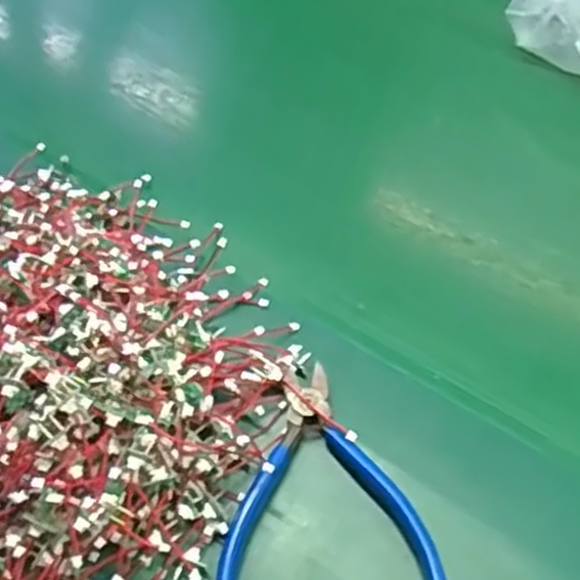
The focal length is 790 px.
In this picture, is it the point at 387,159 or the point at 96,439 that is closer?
the point at 96,439

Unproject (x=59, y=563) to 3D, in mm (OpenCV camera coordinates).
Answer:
(-104, 123, 341)

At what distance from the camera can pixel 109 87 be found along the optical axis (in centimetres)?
142.1

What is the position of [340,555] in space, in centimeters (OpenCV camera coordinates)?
(2.3, 12.3, 35.1)

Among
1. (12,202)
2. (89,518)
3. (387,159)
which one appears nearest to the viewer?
(89,518)

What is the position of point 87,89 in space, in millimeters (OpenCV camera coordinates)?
(-349, -339, 1399)

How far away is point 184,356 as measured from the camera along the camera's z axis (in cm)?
39.0

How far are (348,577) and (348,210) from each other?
128.8cm

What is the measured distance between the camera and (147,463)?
1.160 ft

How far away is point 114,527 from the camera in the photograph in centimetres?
35.2

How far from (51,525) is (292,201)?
1.312 metres

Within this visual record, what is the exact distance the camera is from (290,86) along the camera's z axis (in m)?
1.514

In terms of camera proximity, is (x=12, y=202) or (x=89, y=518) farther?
(x=12, y=202)

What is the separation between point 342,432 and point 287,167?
50.33 inches

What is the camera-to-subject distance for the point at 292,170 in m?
1.599

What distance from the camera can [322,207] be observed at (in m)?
1.602

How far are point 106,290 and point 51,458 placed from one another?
0.323 ft

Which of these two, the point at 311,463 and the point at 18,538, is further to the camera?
the point at 311,463

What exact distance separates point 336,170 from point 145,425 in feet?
4.057

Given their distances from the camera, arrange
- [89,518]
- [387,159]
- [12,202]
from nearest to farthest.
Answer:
1. [89,518]
2. [12,202]
3. [387,159]

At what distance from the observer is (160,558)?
0.355 metres

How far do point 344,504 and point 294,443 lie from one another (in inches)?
1.58

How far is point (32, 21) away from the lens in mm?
1270
